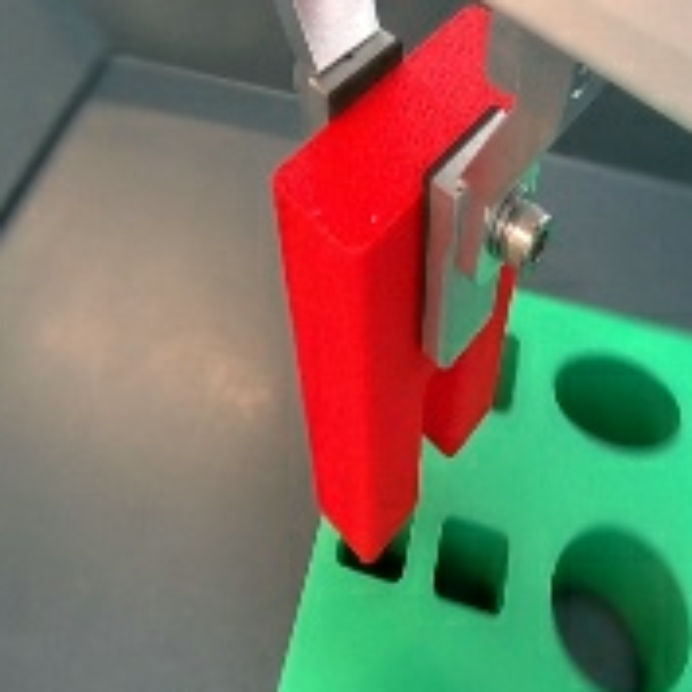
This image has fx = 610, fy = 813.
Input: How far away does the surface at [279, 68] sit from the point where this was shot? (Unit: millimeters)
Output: Close to 443 millimeters.
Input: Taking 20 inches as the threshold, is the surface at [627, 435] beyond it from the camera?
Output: No.
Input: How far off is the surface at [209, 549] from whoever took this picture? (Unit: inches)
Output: The depth is 11.4 inches.
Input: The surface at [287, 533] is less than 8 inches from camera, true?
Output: No.
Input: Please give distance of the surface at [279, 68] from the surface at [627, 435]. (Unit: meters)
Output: I'd say 0.298 meters.
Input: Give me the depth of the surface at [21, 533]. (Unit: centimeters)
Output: I'd estimate 29.8 centimeters.
